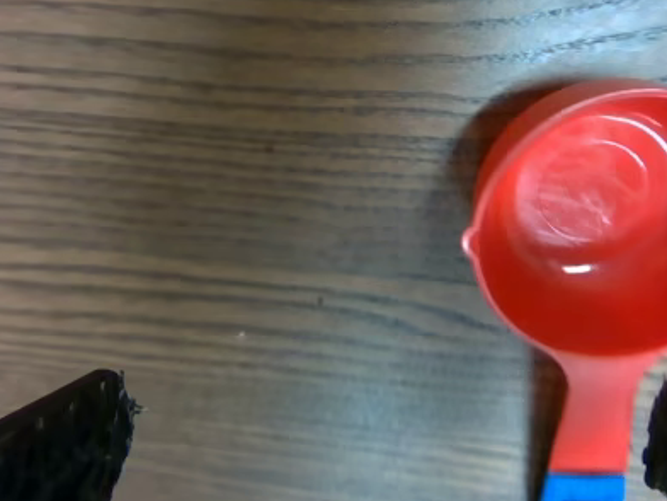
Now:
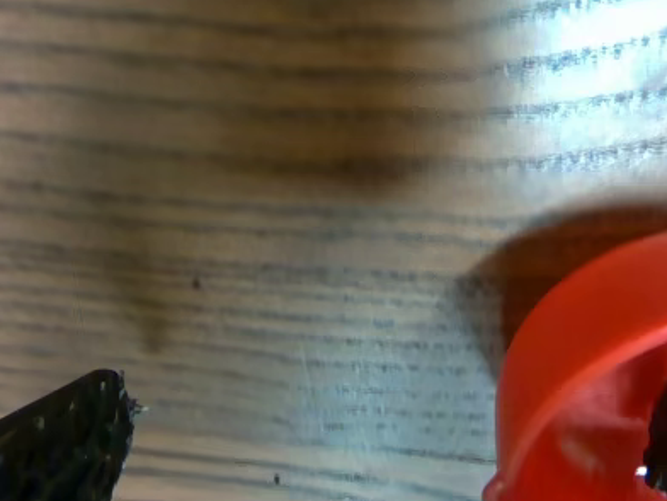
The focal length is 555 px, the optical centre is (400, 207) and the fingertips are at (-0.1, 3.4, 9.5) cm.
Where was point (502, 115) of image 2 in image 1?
[476, 25]
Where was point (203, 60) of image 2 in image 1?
out of view
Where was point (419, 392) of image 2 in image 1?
[421, 229]
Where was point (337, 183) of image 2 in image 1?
[367, 73]
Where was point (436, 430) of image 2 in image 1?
[434, 259]
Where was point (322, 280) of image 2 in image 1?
[356, 144]
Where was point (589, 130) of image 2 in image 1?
[534, 35]
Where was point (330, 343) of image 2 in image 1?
[361, 192]
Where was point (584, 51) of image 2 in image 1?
out of view
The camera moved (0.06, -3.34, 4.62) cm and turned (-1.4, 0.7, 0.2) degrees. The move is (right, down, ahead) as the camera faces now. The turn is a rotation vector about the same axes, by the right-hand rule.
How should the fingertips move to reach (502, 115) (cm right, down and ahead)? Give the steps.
Same point in image 1: (476, 25)
Lens distortion: small
Corrected for the turn = (476, 25) rotated by (1.4, -0.7, -0.2) degrees = (469, 10)
Disparity in y = 10 - 115 = -105 px
Pixels from centre = 10 - 207 = -197 px
Depth = (focal length * move down - pixels from centre * move ahead) / disparity = (555 * (-3.34) - (-197) * 4.62) / (-105) = (-1853.7 - (-910.14)) / (-105) = -943.56 / (-105) = 9.0 cm
Right of the camera = (x - centre x) * depth / focal length = (502 - 400) * 9.0 / 555 = 1.7 cm
Down from the camera = (y - centre y) * depth / focal length = (115 - 207) * 9.0 / 555 = -1.5 cm
Offset = (right, down, depth) - fingertips = (1.7, -1.5, 9.0) - (-0.1, 3.4, 9.5) = (1.8, -4.9, -0.5) cm
Between the fingers? no
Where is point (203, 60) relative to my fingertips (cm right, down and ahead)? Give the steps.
Same point in image 1: out of view, so can't triangulate
Estimated depth ~ 9.0 cm
Right of the camera = (x - centre x) * depth / focal length = (203 - 400) * 9.0 / 555 = -3.2 cm
Down from the camera = (y - centre y) * depth / focal length = (60 - 207) * 9.0 / 555 = -2.4 cm
Offset = (right, down, depth) - fingertips = (-3.2, -2.4, 9.0) - (-0.1, 3.4, 9.5) = (-3.1, -5.8, -0.5) cm
Between the fingers? no
